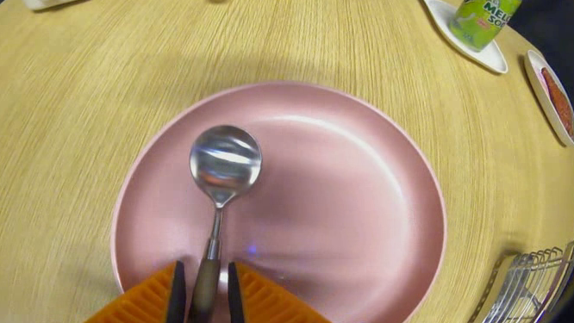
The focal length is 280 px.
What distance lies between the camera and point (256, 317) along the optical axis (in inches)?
3.69

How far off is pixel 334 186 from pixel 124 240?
0.14 metres

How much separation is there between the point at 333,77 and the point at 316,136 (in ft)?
0.24

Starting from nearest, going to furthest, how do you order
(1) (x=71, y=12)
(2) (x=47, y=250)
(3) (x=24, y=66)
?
(2) (x=47, y=250) < (3) (x=24, y=66) < (1) (x=71, y=12)

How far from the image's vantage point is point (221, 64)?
0.711 feet

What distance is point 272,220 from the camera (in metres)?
0.17

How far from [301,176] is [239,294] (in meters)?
0.10

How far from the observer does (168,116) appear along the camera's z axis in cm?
18.9

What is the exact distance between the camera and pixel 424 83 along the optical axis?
0.833 feet

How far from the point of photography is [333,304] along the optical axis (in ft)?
0.53

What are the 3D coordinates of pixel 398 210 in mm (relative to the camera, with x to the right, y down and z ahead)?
(81, 39, 188)

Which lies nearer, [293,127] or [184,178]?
[184,178]

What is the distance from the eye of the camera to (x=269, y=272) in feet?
0.53

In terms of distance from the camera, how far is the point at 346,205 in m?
0.18

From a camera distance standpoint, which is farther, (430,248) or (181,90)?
(181,90)

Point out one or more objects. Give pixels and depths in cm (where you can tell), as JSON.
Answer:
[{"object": "pink plate", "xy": [356, 194], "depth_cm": 18.9}, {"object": "wire cutlery holder", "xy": [524, 293]}, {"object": "spoon", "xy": [222, 168], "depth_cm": 16.3}, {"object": "wooden table", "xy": [11, 133], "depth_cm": 15.4}]

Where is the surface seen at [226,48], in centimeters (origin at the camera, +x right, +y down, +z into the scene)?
(-4.8, -11.3, 22.5)

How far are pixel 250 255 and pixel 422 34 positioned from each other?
0.34 meters
